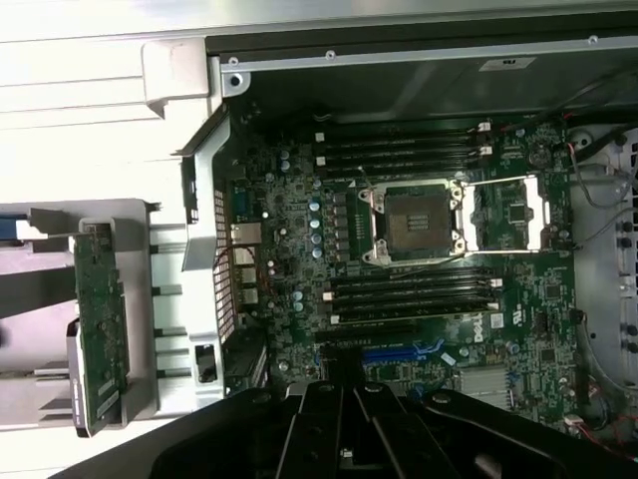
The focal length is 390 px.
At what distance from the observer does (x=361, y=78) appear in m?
0.233

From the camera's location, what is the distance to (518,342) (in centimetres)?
35.7

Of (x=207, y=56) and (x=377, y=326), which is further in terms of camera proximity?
(x=377, y=326)

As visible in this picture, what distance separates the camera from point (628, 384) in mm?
368

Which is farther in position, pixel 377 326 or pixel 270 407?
pixel 377 326

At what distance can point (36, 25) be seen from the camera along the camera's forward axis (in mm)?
363

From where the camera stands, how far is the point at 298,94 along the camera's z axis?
25.5 centimetres

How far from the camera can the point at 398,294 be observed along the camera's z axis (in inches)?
13.90

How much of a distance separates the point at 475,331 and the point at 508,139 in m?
0.177

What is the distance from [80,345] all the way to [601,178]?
47.2cm

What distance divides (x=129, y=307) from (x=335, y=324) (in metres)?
0.193

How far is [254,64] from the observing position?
0.200 metres

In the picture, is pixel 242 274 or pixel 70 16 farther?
pixel 70 16

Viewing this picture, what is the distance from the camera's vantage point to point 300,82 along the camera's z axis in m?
0.228

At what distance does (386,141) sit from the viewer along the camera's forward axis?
0.349m

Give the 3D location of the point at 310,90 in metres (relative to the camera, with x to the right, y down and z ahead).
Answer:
(-0.005, -0.098, 0.251)

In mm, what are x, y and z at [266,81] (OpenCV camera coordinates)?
(-29, -90, 217)

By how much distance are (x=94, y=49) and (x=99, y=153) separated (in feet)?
0.318

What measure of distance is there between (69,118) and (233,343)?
26.8 cm

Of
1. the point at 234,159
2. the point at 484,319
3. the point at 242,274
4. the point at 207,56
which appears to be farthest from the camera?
the point at 484,319

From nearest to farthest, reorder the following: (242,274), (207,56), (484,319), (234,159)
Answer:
(207,56) → (234,159) → (242,274) → (484,319)

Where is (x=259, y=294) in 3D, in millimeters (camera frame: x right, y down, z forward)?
(-52, 45, 348)
